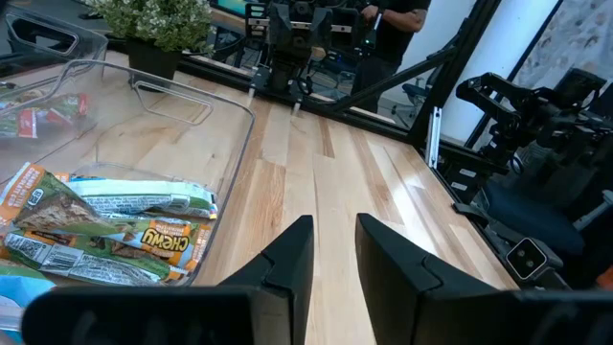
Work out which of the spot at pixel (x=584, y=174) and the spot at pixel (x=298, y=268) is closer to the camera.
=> the spot at pixel (x=298, y=268)
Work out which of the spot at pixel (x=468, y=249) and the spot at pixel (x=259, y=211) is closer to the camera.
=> the spot at pixel (x=259, y=211)
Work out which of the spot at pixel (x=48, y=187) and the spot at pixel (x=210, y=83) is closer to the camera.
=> the spot at pixel (x=48, y=187)
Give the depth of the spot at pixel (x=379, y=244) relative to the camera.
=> 3.2 inches
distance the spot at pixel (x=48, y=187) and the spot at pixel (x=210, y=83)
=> 21.3 inches
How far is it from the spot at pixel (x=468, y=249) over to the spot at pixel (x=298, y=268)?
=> 17.8 inches
